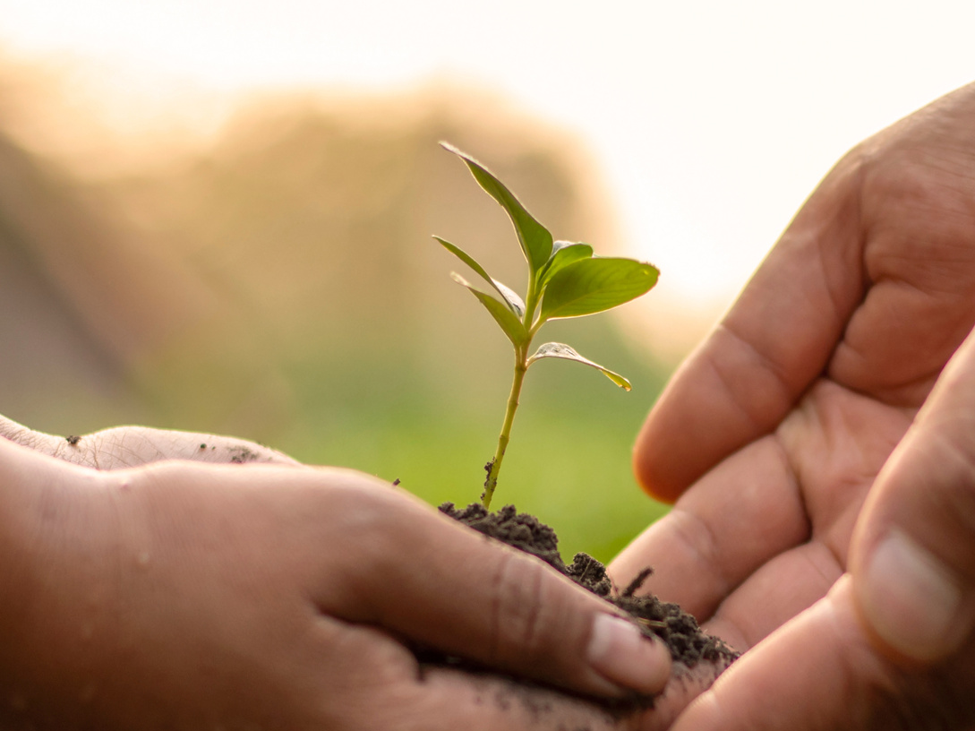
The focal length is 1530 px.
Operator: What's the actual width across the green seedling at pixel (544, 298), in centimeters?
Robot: 3.9 centimeters
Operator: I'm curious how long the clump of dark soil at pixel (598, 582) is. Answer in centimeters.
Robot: 6.1 centimeters
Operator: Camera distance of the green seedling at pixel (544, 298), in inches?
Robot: 12.4 inches
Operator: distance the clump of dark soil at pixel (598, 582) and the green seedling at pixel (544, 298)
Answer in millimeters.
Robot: 62 millimeters
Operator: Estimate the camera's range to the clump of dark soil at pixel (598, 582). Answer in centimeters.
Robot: 29.4 centimeters
